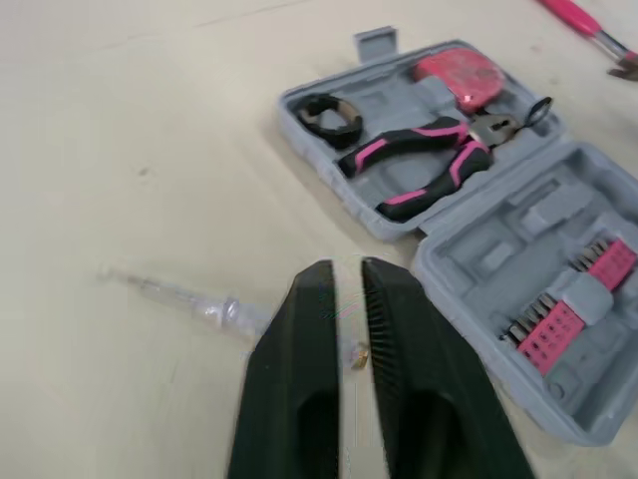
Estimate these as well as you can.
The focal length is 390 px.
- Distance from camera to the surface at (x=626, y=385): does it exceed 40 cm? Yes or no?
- no
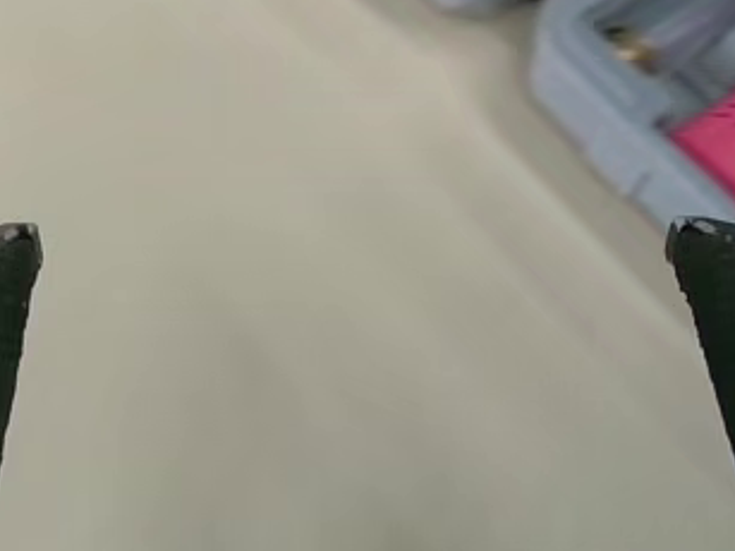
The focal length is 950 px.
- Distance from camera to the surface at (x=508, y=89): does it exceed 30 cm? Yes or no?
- no
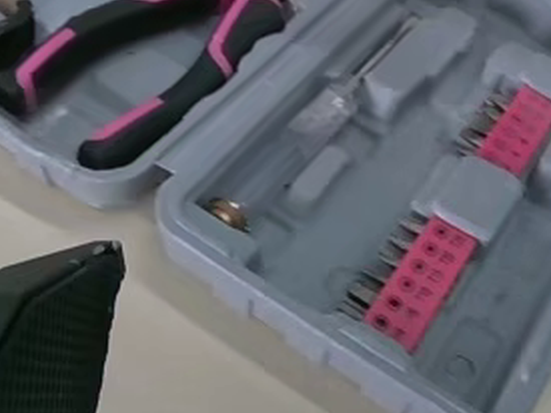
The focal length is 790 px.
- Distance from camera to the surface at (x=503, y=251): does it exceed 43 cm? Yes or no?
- no
